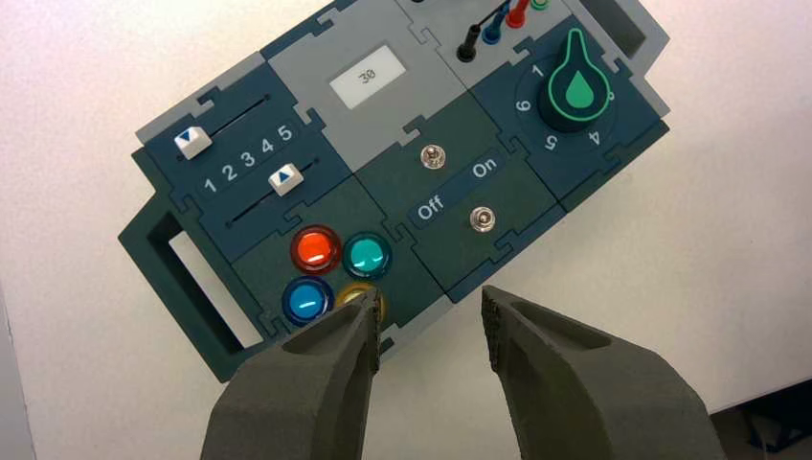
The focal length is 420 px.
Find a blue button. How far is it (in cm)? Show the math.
Location: (308, 292)
Edge pixels: (284, 311), (327, 285)
Size in pixels = sqrt((327 - 284)^2 + (311 - 285)^2) = 50 px
Actual size ≈ 3.1 cm
Depth = focal length * actual size / size in pixels = 420 * 3.1 / 50 = 26.0 cm
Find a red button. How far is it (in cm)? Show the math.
Location: (317, 244)
Edge pixels: (291, 249), (339, 249)
Size in pixels = 339 - 291 = 48 px
Actual size ≈ 3.1 cm
Depth = focal length * actual size / size in pixels = 420 * 3.1 / 48 = 27.1 cm
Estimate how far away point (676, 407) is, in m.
0.070
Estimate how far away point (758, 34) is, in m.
0.402
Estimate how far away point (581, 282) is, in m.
0.365
